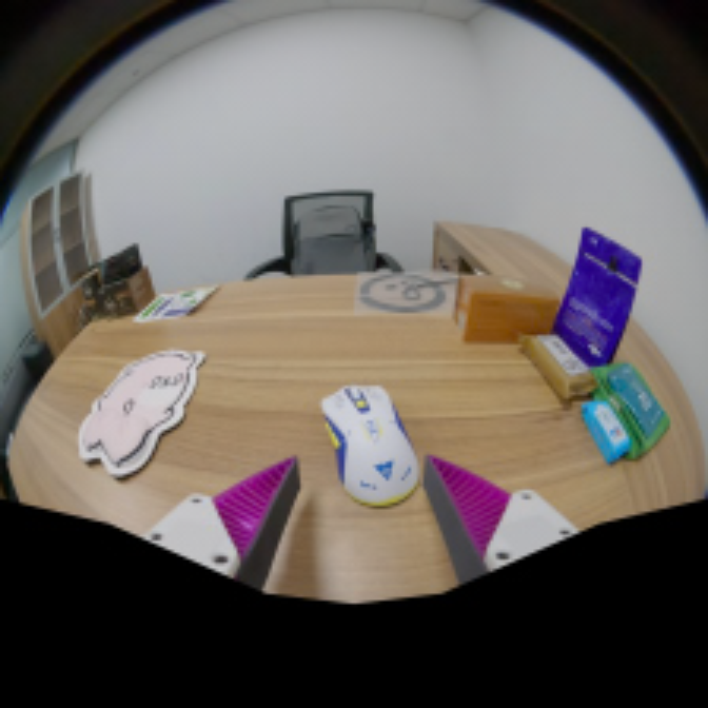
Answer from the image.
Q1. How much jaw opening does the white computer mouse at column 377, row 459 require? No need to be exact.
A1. 5 centimeters.

